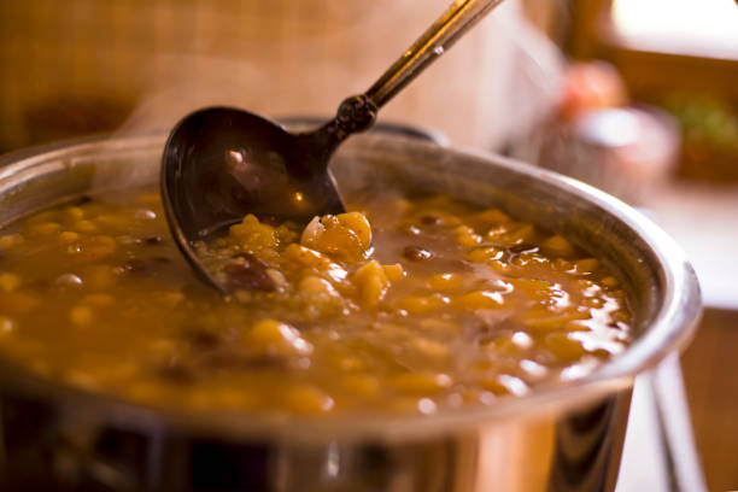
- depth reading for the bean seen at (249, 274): 40.4 centimetres
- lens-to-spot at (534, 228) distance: 47.9 centimetres
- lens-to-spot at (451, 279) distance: 43.3 centimetres
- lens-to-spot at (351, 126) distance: 44.6 centimetres
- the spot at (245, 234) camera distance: 43.2 centimetres
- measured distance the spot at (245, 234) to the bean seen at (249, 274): 3.2 centimetres
